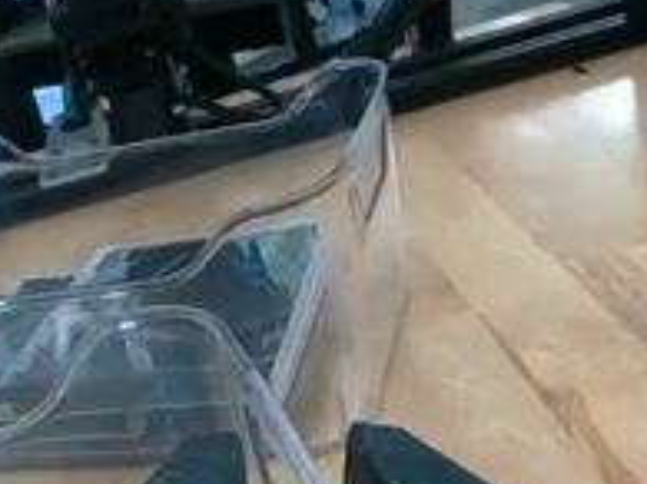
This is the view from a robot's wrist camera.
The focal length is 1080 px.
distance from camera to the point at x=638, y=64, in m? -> about 0.725 m
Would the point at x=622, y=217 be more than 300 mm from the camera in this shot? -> yes
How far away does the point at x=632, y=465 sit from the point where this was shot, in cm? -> about 36.1 cm
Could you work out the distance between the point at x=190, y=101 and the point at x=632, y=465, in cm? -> about 47.4 cm
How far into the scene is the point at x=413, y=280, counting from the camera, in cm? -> about 51.8 cm
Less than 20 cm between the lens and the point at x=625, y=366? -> no
